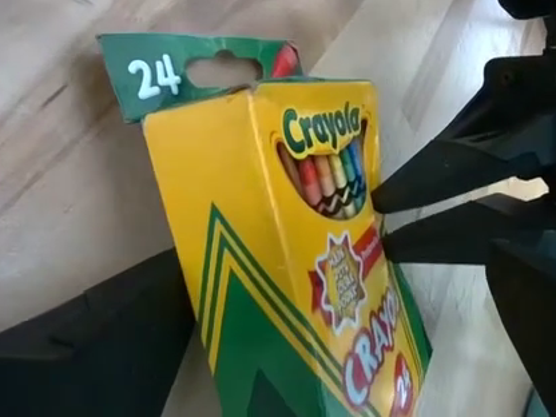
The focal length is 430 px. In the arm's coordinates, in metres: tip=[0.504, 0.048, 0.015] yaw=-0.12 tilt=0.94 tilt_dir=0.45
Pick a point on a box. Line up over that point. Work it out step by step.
Box: at (281, 243)
Where the gripper would land: (350, 255)
Gap right in the picture ≈ -0.033 m
Gap up in the picture ≈ 0.005 m
Picture right, in the arm's axes = (cos(yaw), sin(yaw)) = (cos(-0.12), sin(-0.12)) = (0.993, -0.120)
Picture up, in the arm's axes = (-sin(yaw), cos(yaw)) = (0.120, 0.993)
Move = gap right × picture right + gap up × picture up = -0.033 × (0.993, -0.120) + 0.005 × (0.120, 0.993) = (-0.032, 0.009) m
Goal = tip + move = (0.504, 0.048) + (-0.032, 0.009) = (0.472, 0.057) m
Length of the move = √((-0.032)² + 0.009²) = 0.033 m
Lined up before moving (within 0.02 m)? 0.033 ≥ 0.02, so no
